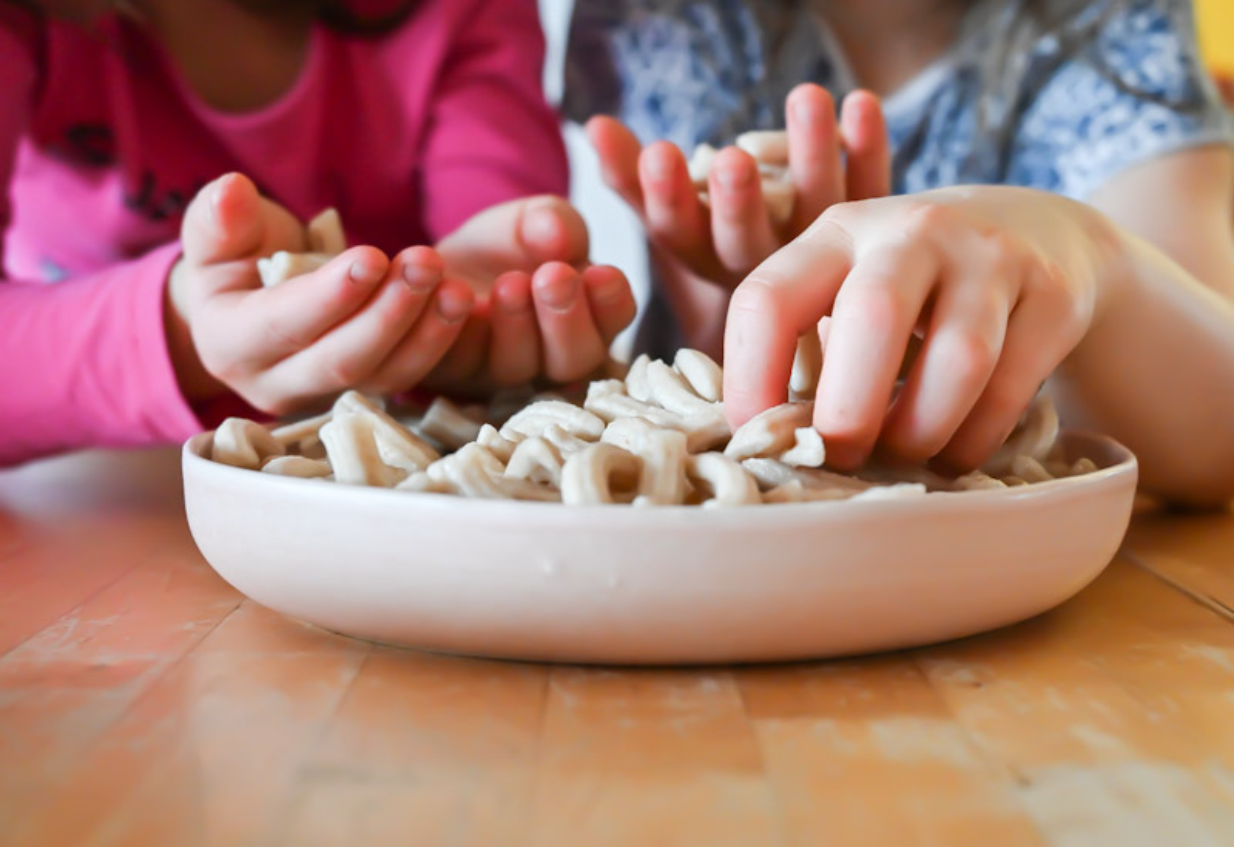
(1) From where this photo was taken, how far away is the white ceramic bowl (inches)?
Solution: Roughly 12.5 inches.
(2) What distance is there between the point at 563,659 and the white ceramic bowl @ 654,565 (inches)?
Solution: Roughly 1.5 inches.
(3) Are the camera and the point at 972,298 more than 8 inches apart? Return a boolean.
Solution: True
